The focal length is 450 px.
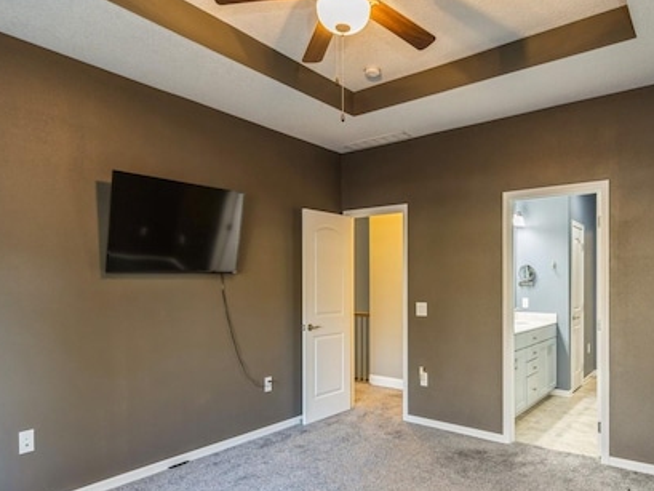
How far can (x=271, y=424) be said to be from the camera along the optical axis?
4007mm

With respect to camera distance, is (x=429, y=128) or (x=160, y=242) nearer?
(x=160, y=242)

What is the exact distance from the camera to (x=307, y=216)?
14.4 feet

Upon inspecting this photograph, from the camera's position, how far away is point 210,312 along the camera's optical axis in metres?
3.67

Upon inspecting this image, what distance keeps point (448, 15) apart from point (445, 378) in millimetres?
2852

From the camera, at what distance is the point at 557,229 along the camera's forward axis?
515 centimetres

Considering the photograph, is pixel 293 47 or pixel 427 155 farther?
pixel 427 155

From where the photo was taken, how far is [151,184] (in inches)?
126

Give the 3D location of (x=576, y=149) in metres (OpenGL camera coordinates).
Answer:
(1.90, 0.71, -3.39)

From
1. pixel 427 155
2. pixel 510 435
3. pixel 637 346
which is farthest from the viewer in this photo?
pixel 427 155

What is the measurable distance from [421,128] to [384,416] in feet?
9.11

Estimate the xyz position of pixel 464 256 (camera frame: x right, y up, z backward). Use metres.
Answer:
(1.23, -0.11, -3.96)

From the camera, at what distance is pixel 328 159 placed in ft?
15.9

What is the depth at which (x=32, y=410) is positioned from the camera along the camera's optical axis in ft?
8.91

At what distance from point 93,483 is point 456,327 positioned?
9.76 feet

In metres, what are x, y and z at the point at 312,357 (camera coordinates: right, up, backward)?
(-0.13, -1.10, -4.33)

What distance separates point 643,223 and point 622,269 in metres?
0.34

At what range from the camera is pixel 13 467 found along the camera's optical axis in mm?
2611

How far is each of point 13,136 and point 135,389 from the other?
5.58 ft

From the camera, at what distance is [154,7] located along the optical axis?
261cm

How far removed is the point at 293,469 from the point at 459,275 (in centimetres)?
213

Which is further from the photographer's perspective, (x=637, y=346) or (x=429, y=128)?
(x=429, y=128)

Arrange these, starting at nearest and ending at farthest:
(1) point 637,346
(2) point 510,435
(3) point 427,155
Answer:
(1) point 637,346 → (2) point 510,435 → (3) point 427,155
